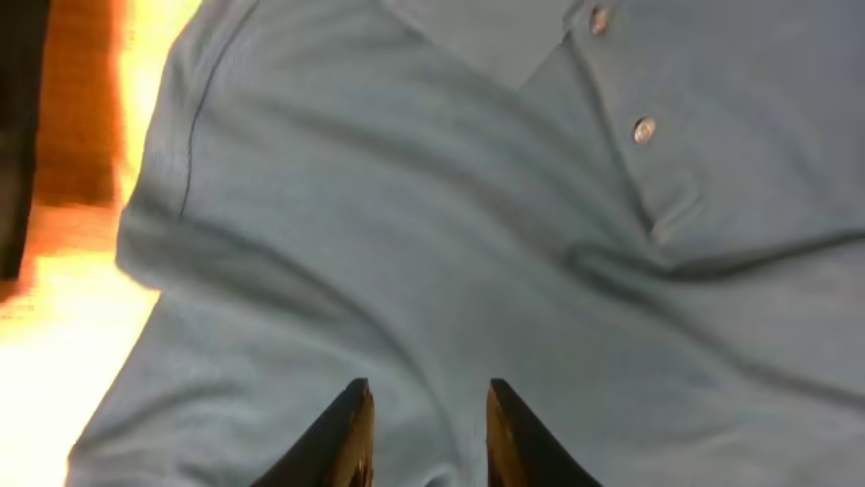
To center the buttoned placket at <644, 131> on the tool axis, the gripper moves 0.115 m right and 0.023 m up.
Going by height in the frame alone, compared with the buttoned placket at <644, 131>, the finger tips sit lower.
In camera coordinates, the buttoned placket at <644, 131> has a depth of 0.237 m.
